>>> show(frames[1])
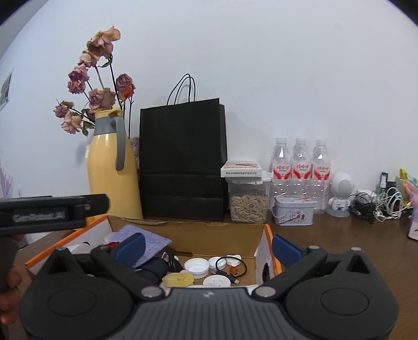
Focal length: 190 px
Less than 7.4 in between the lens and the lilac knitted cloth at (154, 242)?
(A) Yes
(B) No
B
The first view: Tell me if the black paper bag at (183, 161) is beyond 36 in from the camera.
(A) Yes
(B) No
B
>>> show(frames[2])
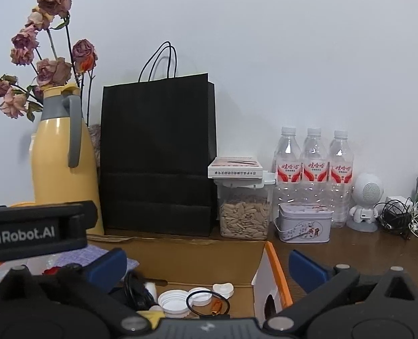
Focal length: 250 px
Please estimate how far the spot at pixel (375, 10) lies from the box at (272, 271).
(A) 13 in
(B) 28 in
B
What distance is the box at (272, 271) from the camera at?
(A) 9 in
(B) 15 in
A
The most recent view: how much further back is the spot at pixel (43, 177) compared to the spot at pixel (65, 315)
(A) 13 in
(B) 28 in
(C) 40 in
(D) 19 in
A
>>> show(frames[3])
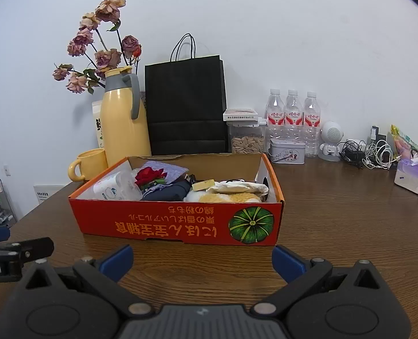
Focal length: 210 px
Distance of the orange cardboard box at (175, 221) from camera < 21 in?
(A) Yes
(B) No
A
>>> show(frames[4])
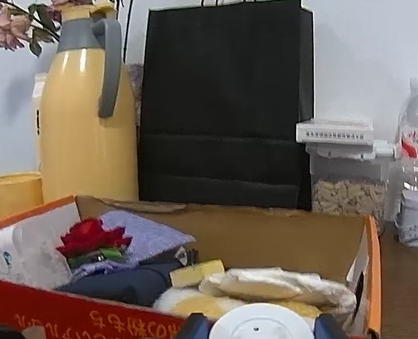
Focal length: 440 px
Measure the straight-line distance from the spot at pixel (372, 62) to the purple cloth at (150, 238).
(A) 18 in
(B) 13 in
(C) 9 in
A
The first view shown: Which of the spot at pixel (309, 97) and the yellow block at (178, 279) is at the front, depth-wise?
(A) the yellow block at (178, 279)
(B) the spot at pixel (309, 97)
A
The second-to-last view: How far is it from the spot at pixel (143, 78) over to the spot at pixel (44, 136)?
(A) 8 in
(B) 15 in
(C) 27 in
C
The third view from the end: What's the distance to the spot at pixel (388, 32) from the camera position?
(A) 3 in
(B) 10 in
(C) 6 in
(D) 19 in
D
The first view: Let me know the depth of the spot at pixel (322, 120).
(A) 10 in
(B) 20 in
B
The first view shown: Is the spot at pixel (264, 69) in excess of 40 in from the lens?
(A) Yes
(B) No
B
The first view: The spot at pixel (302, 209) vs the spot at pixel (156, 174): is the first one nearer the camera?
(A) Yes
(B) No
A
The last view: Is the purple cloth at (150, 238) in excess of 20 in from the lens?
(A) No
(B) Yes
A
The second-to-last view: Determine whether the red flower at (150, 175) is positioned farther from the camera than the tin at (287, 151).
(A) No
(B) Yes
A
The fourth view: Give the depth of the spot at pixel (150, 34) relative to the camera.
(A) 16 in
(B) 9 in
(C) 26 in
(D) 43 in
C
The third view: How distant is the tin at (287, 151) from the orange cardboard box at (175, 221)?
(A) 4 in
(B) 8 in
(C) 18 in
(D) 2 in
C
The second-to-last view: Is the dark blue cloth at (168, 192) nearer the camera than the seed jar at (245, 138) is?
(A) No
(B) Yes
B
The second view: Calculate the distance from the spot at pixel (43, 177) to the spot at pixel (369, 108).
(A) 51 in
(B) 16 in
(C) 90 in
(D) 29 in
D
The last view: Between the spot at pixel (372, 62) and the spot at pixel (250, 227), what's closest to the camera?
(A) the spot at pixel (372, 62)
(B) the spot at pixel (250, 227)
B
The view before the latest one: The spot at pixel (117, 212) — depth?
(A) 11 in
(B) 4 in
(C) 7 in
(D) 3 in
A
